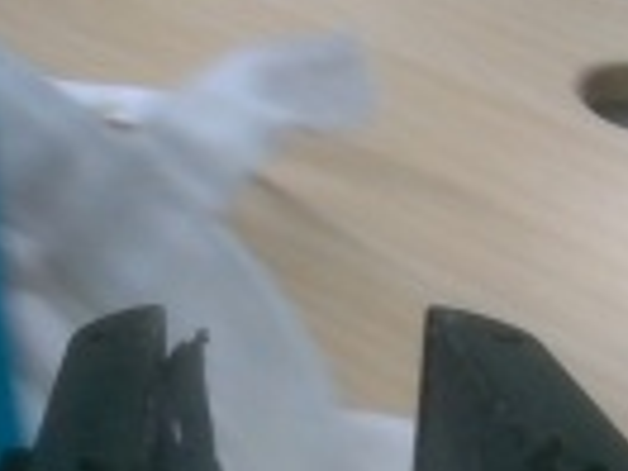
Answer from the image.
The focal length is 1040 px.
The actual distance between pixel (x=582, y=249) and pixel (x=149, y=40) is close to one hundred ninety-four millimetres.
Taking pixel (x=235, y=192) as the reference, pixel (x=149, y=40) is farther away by seventy-nine millimetres.
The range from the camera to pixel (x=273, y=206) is three hundred fifty-six millimetres.
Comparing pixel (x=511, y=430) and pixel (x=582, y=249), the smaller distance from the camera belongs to pixel (x=511, y=430).
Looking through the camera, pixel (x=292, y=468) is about two hundred fifty-six millimetres away.
